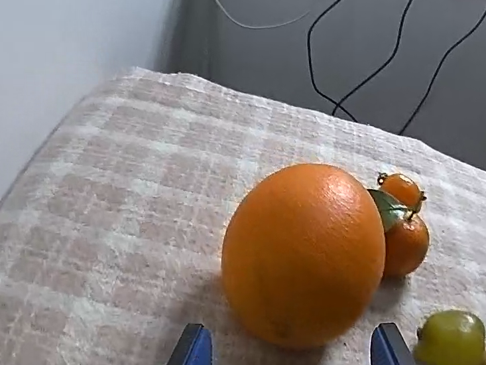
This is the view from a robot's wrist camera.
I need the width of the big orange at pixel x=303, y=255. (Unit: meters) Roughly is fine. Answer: 0.06m
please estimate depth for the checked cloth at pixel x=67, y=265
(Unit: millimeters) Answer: 159mm
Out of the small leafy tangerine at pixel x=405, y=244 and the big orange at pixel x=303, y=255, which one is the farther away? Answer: the small leafy tangerine
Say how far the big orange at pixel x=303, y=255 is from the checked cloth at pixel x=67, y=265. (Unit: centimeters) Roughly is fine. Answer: 10cm
